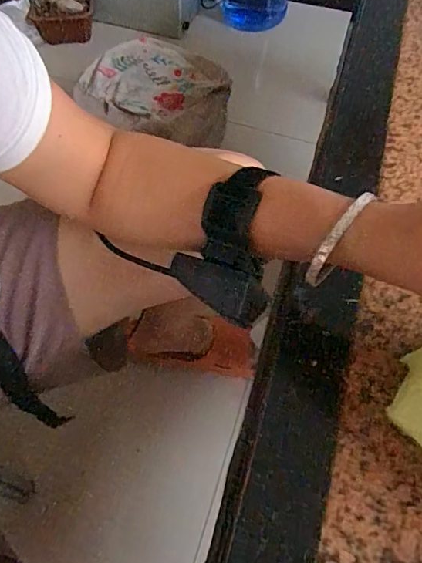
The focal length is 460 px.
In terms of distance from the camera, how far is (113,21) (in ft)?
4.410

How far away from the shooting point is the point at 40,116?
0.273 meters

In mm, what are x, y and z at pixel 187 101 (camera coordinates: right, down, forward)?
(-49, -365, 875)

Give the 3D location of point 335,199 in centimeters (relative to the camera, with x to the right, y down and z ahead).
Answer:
(7.1, -4.9, 26.7)

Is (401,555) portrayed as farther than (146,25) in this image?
No

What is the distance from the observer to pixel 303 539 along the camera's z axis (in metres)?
0.307

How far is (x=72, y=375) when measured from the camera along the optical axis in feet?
2.050

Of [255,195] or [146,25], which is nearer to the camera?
[255,195]

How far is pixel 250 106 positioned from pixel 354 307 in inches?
46.49

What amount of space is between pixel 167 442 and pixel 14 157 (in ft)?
2.105

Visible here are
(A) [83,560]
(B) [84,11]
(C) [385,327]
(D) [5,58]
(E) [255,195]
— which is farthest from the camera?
(B) [84,11]

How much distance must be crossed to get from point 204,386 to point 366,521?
52.8 centimetres

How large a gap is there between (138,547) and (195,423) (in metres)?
0.192

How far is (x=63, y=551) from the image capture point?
2.507 feet

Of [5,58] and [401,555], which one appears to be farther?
[401,555]

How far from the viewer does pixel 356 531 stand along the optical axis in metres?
0.306

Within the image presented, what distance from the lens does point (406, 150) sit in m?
0.437

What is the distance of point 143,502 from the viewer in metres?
0.802

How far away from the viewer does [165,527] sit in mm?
786

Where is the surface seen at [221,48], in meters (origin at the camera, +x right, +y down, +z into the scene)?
(0.035, -0.738, 1.352)

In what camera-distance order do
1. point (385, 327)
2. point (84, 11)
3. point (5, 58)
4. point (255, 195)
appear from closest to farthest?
point (5, 58) → point (255, 195) → point (385, 327) → point (84, 11)

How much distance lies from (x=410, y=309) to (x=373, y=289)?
0.094 ft
